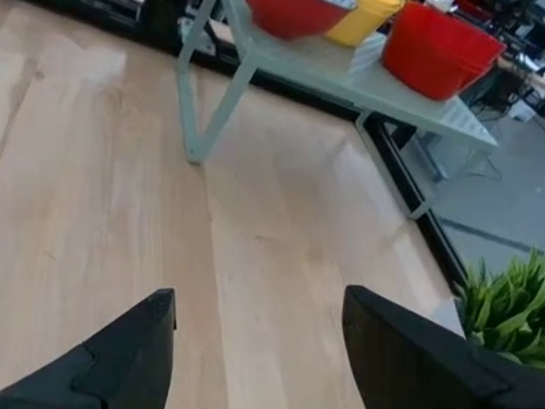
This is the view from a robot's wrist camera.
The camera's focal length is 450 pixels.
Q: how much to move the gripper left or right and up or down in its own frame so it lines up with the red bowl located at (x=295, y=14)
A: 62 mm to the right, 96 mm up
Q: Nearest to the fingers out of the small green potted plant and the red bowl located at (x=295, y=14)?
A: the small green potted plant
